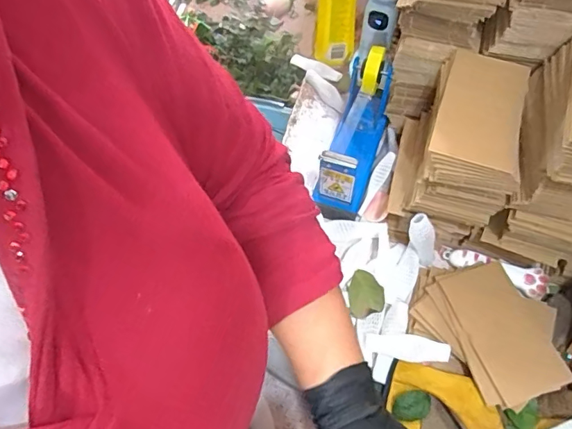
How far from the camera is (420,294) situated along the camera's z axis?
526 millimetres

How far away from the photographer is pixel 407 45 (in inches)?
20.82

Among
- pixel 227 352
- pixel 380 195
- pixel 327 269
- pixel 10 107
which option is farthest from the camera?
pixel 380 195

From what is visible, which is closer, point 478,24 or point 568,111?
point 568,111

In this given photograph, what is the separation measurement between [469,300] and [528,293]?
0.271 ft

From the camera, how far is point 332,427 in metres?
0.316

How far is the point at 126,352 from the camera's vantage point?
0.598 feet

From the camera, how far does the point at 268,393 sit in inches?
19.67

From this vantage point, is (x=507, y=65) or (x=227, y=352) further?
(x=507, y=65)

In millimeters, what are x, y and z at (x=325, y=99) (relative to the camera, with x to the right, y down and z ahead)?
(61, -175, 699)

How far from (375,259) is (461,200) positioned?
13.5 cm

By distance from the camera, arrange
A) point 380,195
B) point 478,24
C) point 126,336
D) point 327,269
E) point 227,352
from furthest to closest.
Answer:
point 380,195
point 478,24
point 327,269
point 227,352
point 126,336

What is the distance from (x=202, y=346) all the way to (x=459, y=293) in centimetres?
38.0

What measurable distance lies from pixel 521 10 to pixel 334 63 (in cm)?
32.6

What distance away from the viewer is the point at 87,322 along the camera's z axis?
0.566 ft

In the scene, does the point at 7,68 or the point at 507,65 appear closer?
the point at 7,68

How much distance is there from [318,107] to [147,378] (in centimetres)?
57.1

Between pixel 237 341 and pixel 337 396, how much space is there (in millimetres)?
115

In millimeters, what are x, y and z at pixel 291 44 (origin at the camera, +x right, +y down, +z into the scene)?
(24, -794, 2144)

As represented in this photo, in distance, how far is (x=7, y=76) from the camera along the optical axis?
161 millimetres

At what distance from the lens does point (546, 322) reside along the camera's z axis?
49.9 cm

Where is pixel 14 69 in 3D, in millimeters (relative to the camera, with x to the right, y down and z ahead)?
(-97, -52, 164)

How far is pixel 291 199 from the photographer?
34.9cm
